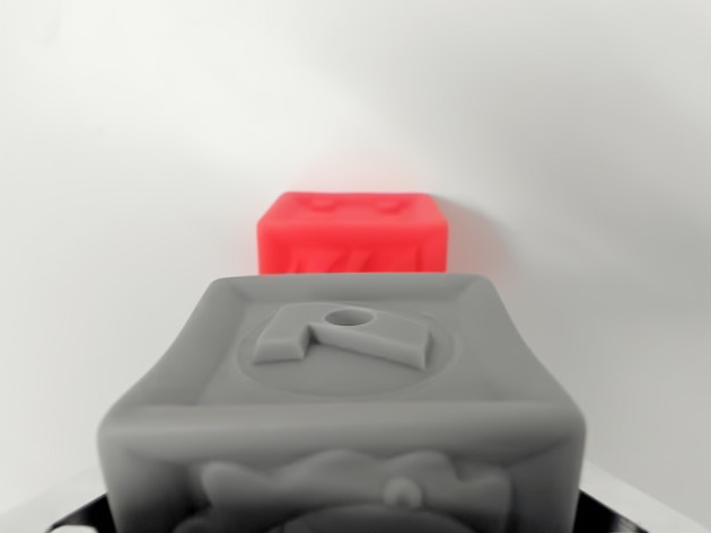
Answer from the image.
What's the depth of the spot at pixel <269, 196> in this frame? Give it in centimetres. The spot at pixel <269, 196> sits about 21.2 centimetres away.
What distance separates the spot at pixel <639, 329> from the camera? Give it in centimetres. About 22.3 centimetres.
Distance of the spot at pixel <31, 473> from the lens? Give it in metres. Depth: 0.248 metres.
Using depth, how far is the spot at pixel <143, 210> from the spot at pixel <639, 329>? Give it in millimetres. 195 millimetres
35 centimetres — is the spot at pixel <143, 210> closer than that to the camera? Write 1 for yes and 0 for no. 1
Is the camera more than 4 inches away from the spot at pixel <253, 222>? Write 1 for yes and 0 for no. 1
